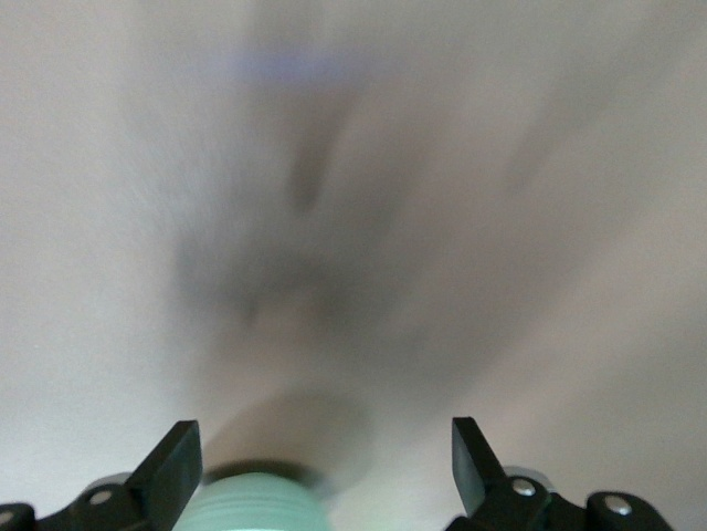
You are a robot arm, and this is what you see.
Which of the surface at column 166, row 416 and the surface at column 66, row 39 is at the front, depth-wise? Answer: surface at column 66, row 39
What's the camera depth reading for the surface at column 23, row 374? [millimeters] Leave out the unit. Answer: 246
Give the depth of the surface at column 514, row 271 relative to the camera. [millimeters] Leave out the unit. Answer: 231
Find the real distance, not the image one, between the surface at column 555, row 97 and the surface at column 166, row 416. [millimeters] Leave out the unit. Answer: 289
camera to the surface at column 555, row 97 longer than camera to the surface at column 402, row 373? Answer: Nope
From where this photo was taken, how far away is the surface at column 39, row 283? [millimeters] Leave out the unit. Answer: 208
